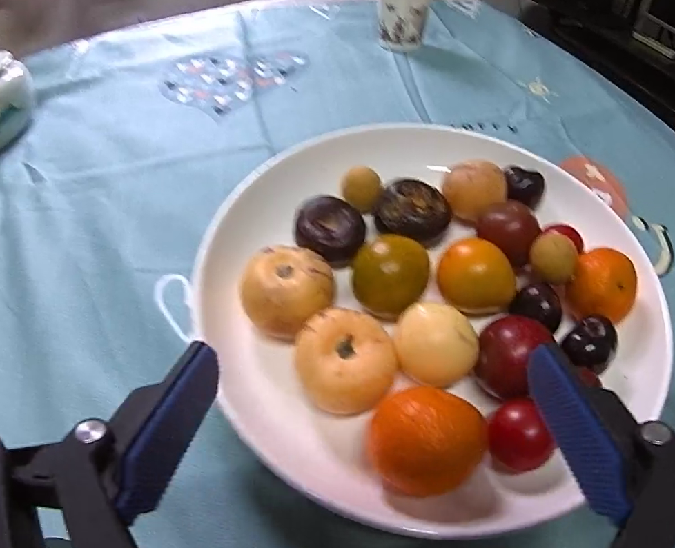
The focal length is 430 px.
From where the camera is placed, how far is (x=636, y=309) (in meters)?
0.201

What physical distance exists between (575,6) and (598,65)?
8.42 inches

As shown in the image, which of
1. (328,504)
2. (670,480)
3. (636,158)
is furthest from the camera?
(636,158)

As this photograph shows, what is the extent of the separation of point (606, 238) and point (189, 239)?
266mm

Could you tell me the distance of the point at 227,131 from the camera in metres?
0.336

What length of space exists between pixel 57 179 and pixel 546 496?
39.0 cm

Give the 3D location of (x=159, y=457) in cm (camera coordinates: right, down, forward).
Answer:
(-3.6, 3.7, 7.4)

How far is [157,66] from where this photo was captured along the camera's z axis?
41.7cm

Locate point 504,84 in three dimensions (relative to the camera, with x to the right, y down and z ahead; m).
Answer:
(0.177, -0.200, 0.394)

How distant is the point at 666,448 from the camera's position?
0.191 feet

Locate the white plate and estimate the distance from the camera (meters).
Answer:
(233, 231), 0.223 meters

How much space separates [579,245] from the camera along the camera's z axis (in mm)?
216

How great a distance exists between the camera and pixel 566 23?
983 millimetres

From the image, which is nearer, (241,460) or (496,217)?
(241,460)

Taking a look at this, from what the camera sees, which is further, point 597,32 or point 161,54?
point 597,32

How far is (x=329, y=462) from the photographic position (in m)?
0.165

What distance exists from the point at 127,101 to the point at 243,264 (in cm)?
28.1

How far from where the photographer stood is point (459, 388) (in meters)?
0.192
